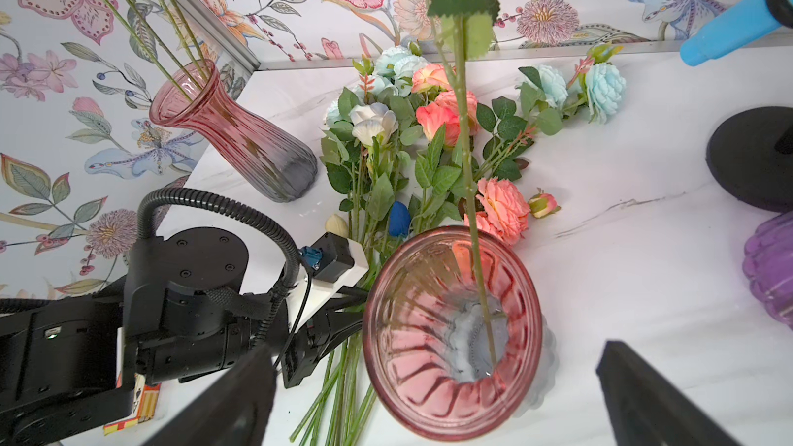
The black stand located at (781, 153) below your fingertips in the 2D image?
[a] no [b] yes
[a]
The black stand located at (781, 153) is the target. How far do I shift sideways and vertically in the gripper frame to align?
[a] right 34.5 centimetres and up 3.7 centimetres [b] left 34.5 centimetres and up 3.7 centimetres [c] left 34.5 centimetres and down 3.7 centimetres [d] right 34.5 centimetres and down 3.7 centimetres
[d]
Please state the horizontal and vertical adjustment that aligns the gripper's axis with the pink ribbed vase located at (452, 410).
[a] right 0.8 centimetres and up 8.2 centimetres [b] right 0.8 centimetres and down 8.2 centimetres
[b]
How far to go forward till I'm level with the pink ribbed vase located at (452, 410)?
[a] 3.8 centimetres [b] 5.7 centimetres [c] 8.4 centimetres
[a]
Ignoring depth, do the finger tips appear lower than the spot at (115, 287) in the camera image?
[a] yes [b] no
[a]
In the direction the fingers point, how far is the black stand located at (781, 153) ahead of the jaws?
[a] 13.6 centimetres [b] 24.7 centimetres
[b]
